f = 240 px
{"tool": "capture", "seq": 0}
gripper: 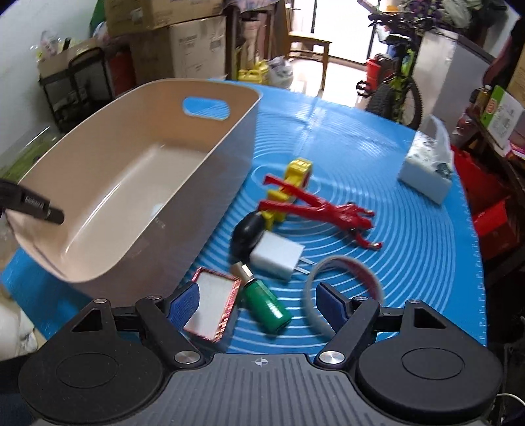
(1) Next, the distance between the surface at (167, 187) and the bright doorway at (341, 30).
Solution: ~3.045 m.
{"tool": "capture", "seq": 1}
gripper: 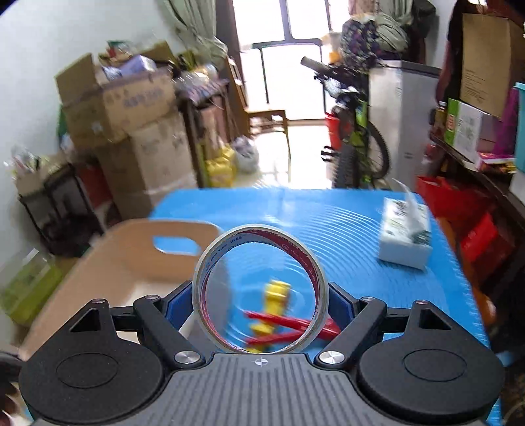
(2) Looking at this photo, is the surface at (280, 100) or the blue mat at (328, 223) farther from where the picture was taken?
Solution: The surface at (280, 100).
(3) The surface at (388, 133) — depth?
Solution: ~1.339 m.
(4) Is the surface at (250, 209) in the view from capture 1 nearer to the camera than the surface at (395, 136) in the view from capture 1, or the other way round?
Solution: The surface at (250, 209) in the view from capture 1.
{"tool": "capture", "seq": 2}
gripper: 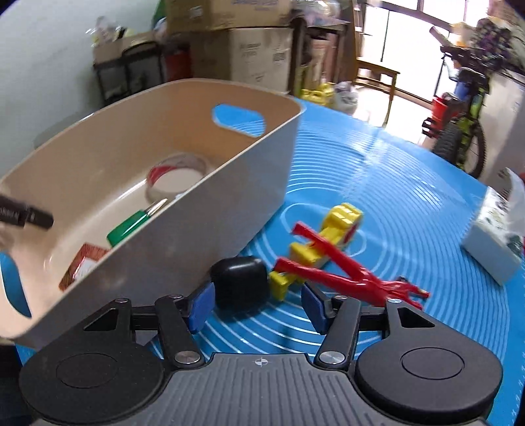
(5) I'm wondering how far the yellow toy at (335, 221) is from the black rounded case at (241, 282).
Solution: ~0.102 m.
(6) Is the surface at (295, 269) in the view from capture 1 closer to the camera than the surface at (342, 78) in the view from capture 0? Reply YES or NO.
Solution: YES.
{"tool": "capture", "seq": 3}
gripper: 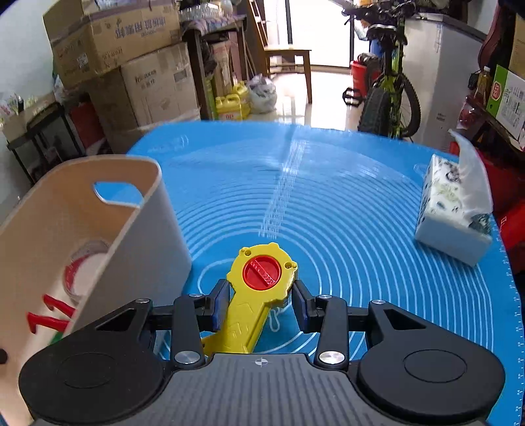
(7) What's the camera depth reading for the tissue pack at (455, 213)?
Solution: ~0.197 m.
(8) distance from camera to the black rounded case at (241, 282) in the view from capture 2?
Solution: ~0.175 m.
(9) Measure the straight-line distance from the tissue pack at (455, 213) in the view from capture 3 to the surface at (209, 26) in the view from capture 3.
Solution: ~1.204 m.
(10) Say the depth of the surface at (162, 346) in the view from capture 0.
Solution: ~0.061 m.
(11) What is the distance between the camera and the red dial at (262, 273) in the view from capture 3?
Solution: ~0.140 m.
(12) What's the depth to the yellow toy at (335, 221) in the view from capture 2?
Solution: ~0.216 m.
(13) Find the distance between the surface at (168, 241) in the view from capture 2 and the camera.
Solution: ~0.126 m.
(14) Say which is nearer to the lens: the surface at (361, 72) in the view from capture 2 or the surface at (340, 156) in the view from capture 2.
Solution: The surface at (340, 156) in the view from capture 2.
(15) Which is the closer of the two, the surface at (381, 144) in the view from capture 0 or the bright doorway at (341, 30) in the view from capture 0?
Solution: The surface at (381, 144) in the view from capture 0.
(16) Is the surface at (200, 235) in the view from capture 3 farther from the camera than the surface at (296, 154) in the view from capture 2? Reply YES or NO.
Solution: NO.
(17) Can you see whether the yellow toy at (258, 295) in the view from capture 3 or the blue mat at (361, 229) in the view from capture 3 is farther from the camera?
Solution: The blue mat.
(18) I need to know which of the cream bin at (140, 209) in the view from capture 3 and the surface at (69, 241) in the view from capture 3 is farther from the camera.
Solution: The surface at (69, 241) in the view from capture 3.
